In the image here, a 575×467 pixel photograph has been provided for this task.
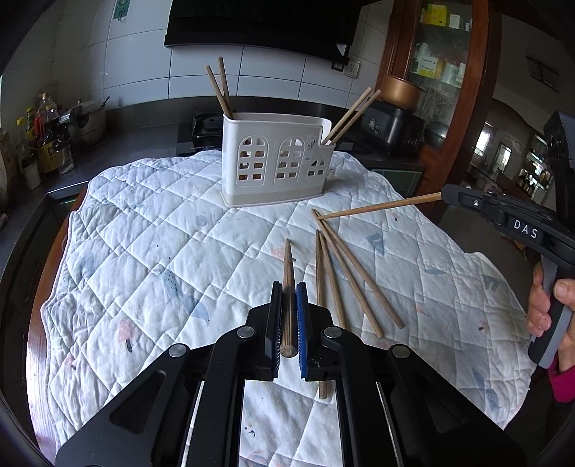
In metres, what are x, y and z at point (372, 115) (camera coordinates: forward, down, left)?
(0.918, -0.569, -0.404)

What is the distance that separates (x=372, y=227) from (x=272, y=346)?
0.341 m

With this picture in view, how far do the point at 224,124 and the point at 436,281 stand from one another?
16.05 inches

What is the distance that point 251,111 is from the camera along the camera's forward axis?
953 mm

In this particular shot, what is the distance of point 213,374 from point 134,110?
108.7 cm

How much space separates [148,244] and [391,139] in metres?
1.013

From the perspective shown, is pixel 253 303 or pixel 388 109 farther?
pixel 388 109

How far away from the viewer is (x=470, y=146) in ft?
2.686

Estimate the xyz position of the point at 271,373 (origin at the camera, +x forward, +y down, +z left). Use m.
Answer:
(0.068, 0.050, 0.007)

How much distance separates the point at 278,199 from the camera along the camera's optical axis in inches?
15.12

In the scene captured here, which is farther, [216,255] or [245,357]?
[216,255]

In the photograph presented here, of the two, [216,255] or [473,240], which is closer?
[216,255]

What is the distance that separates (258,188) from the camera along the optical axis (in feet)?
1.153

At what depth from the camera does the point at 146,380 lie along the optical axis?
4.9 cm

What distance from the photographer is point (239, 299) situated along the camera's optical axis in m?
0.229

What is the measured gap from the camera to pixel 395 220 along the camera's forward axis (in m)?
0.413

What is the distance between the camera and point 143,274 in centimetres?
22.1
